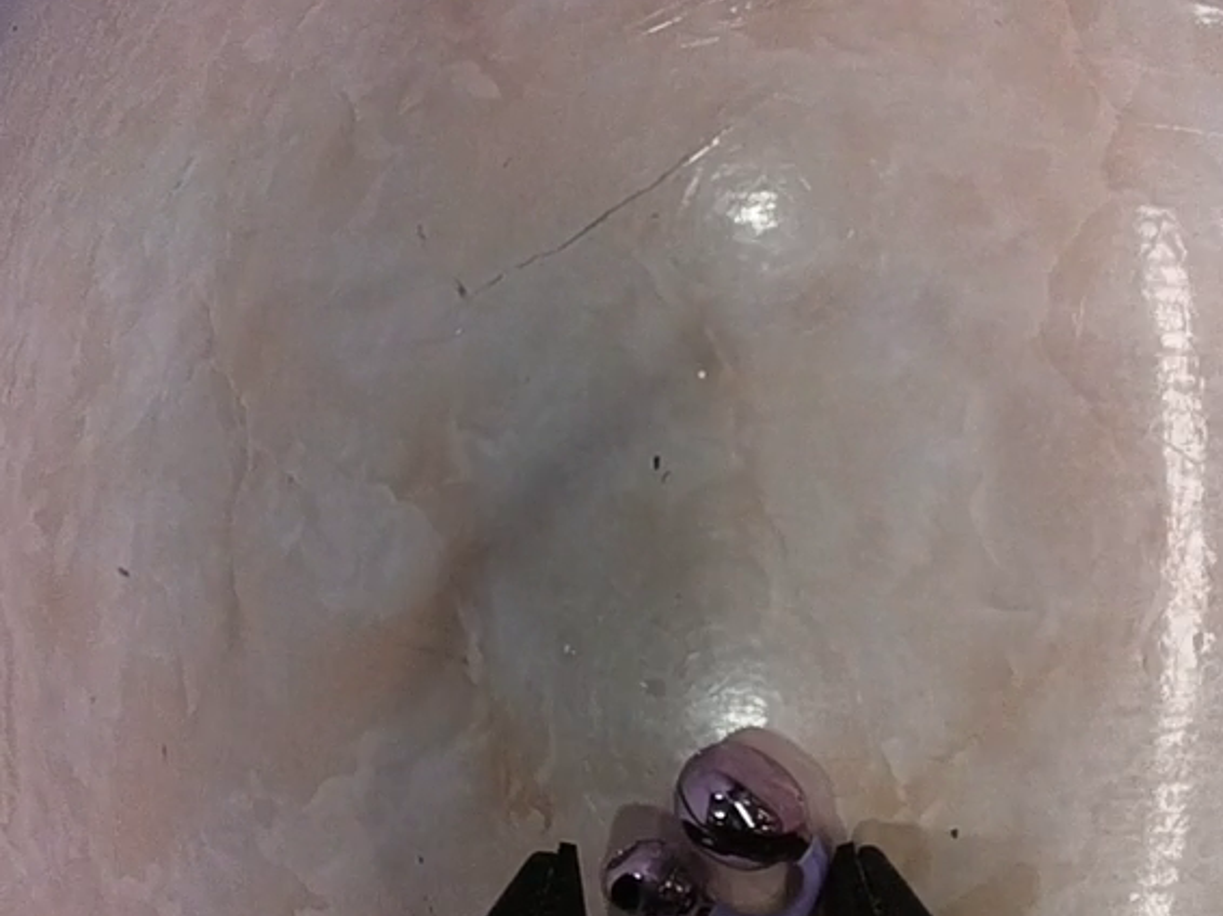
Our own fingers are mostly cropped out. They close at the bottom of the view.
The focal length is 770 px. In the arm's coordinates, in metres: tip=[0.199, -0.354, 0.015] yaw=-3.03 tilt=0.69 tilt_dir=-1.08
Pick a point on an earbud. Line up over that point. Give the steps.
Earbud: at (742, 806)
Where the gripper would land: (713, 872)
Offset right in the picture ≈ 0.005 m
Offset up in the picture ≈ 0.010 m
Picture right, in the arm's axes = (cos(yaw), sin(yaw)) = (cos(-3.03), sin(-3.03)) = (-0.994, -0.111)
Picture up, in the arm's axes = (-sin(yaw), cos(yaw)) = (0.111, -0.994)
Move = offset right · picture right + offset up · picture up = 0.005 · (-0.994, -0.111) + 0.010 · (0.111, -0.994) = (-0.004, -0.010) m
Target = tip + move = (0.199, -0.354) + (-0.004, -0.010) = (0.195, -0.364) m
Length of the move = √((-0.004)² + (-0.010)²) = 0.011 m
Lined up already (within 0.02 m)? 0.011 < 0.02, so yes
